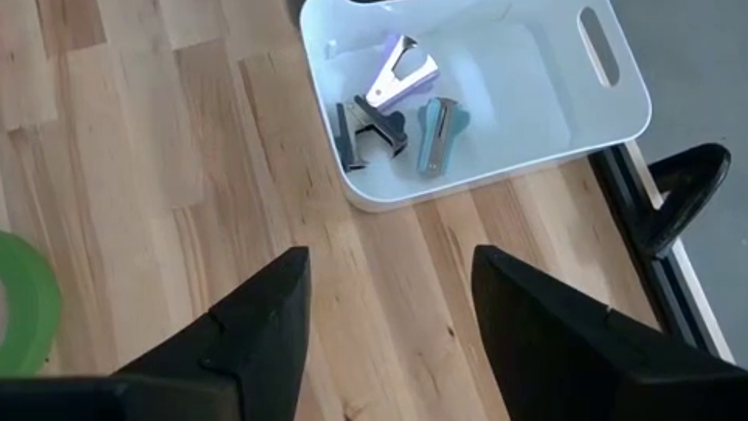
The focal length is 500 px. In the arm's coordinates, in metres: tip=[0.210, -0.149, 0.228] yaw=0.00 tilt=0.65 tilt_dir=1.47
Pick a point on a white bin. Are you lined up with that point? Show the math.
White bin: at (556, 103)
Spot straight below the gripper: (339, 307)
Offset right in the picture ~ 0.164 m
Offset up in the picture ~ 0.150 m
Picture right, in the arm's axes = (cos(yaw), sin(yaw)) = (cos(0.00), sin(0.00)) = (1.000, 0.000)
Picture up, in the arm's axes = (-sin(yaw), cos(yaw)) = (0.000, 1.000)
Move = offset right * picture right + offset up * picture up = 0.164 * (1.000, 0.000) + 0.150 * (0.000, 1.000) = (0.164, 0.150) m
Goal = tip + move = (0.210, -0.149) + (0.164, 0.150) = (0.374, 0.001) m
Distance to move = sqrt(0.164**2 + 0.150**2) = 0.222 m
Lined up (within 0.02 m)? 0.222 >= 0.02, so no
